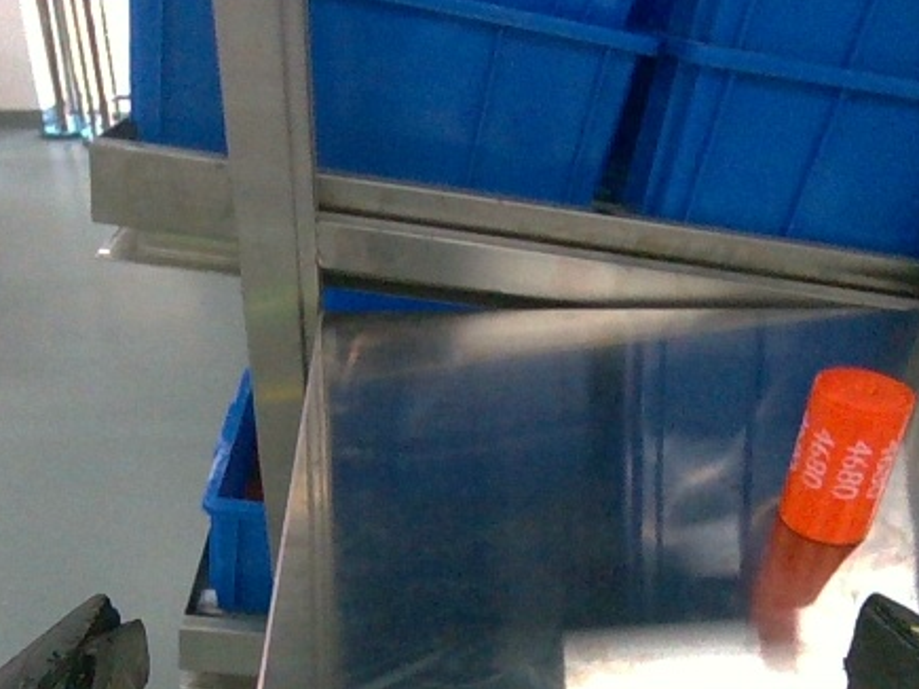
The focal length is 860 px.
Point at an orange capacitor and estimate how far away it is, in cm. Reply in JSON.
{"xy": [860, 408], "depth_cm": 40.8}
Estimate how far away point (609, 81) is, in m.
0.769
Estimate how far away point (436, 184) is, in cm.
81.2
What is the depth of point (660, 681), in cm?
36.5
